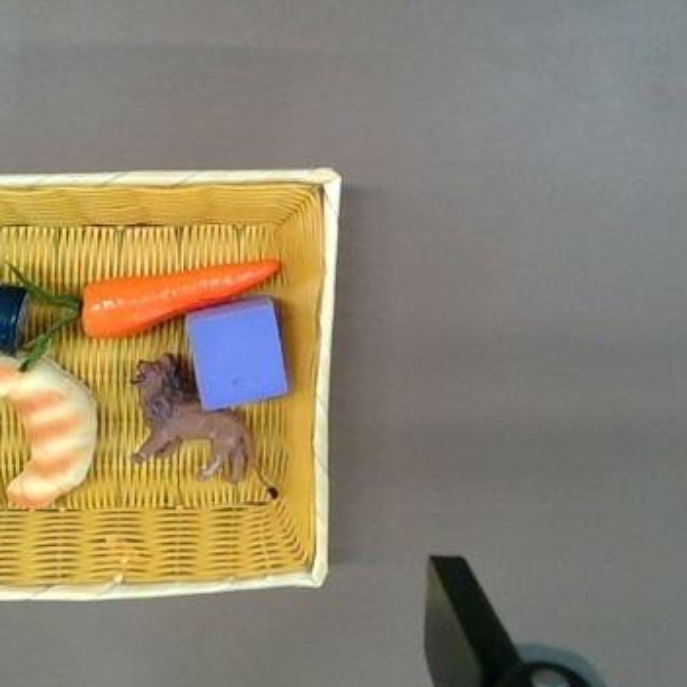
**Question:** Compute the depth of the yellow basket seen at [34, 559] in camera coordinates. Use mm. Format: JSON
**Answer:** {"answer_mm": 543}

**Question:** Estimate the left/right move needed to align the gripper with the yellow basket seen at [34, 559]. Use mm. Format: JSON Use signs: + is right.
**Answer:** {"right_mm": -150}

